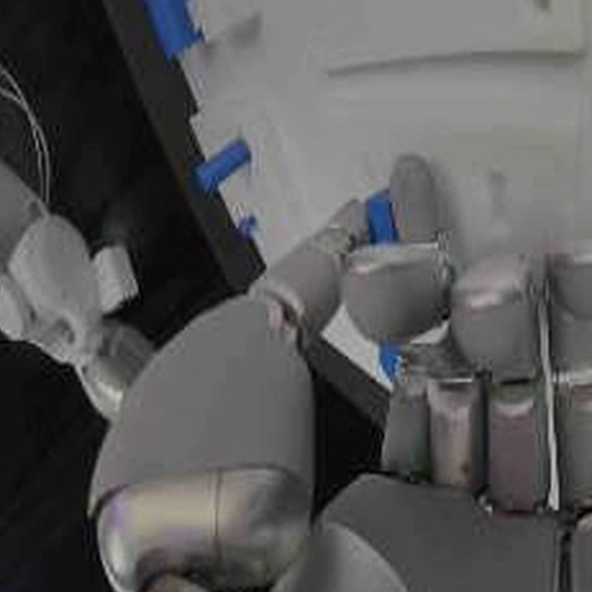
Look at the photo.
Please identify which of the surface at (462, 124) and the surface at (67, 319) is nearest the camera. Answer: surface at (462, 124)
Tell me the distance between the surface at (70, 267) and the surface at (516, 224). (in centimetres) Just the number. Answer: 34.1
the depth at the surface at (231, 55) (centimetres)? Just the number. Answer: 22.1
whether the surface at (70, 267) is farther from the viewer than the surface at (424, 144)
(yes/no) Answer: Yes
